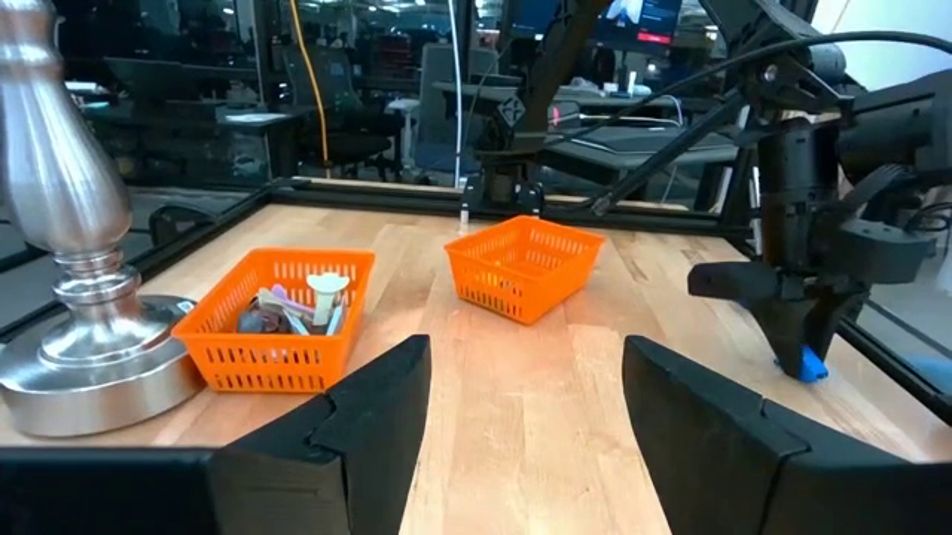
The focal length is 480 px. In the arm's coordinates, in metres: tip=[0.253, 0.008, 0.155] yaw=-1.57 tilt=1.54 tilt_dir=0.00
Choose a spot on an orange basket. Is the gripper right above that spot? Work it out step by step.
Orange basket: at (249, 363)
Where the gripper would land: below the picture
Error right in the picture ≈ -0.160 m
Error up in the picture ≈ 0.187 m
Picture right, in the arm's axes = (cos(yaw), sin(yaw)) = (cos(-1.57), sin(-1.57)) = (0.001, -1.000)
Picture up, in the arm's axes = (-sin(yaw), cos(yaw)) = (1.000, 0.001)
Move = error right × picture right + error up × picture up = -0.160 × (0.001, -1.000) + 0.187 × (1.000, 0.001) = (0.187, 0.160) m
New position = tip + move = (0.253, 0.008) + (0.187, 0.160) = (0.440, 0.168) m
Distance to move = √(0.187² + 0.160²) = 0.246 m
Lined up (within 0.02 m)? 0.246 ≥ 0.02, so no
